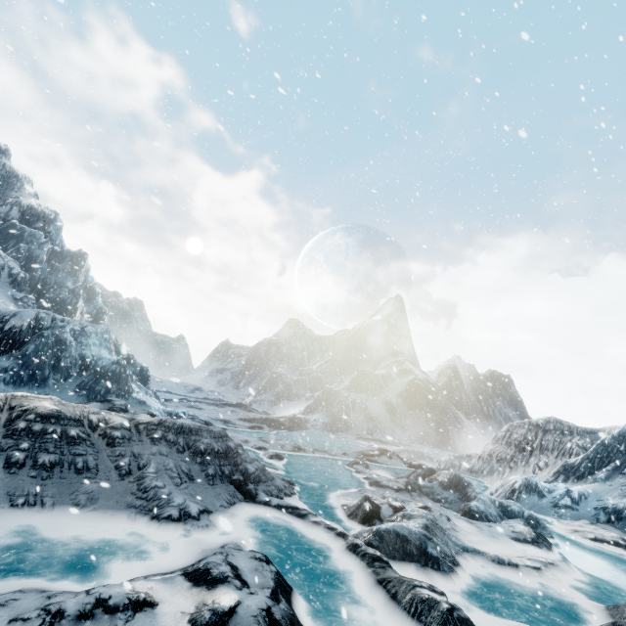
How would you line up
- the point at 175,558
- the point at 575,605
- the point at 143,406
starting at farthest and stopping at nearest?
the point at 143,406 → the point at 575,605 → the point at 175,558

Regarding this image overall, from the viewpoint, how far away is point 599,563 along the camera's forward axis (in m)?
9.52

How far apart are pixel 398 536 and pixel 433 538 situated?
925 millimetres

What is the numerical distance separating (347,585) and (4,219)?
1727 inches

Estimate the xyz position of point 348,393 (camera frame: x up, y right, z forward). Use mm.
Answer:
(-12633, 5589, 49000)

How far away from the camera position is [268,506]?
26.1 feet

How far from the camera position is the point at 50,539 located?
505 cm

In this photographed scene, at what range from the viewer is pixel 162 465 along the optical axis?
7.79 m

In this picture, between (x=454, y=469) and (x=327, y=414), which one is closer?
(x=454, y=469)

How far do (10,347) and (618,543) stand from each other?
91.9 ft

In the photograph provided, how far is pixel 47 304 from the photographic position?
29.7 m

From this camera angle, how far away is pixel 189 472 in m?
7.84

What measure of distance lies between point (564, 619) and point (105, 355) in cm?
2359

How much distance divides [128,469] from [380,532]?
5857 mm

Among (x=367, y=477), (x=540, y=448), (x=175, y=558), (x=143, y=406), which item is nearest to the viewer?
(x=175, y=558)

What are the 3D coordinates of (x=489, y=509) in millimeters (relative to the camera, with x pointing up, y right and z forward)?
(-6819, 6139, 10883)

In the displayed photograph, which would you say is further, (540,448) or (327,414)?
(327,414)

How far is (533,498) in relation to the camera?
14.4m

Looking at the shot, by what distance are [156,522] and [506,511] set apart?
37.3 feet

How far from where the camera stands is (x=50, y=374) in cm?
1719

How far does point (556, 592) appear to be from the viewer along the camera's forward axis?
6.55 m

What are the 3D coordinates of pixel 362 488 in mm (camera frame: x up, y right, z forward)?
(-6666, 1875, 11883)

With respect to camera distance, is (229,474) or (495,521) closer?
(229,474)
